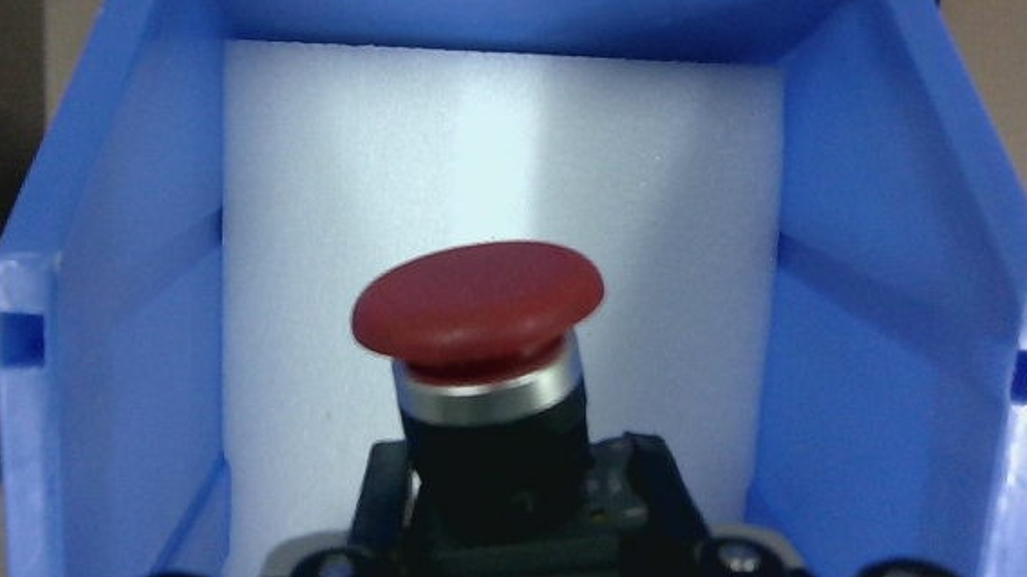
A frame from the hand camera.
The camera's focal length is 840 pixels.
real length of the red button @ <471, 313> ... 4 centimeters.
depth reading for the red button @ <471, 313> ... 13 centimeters.
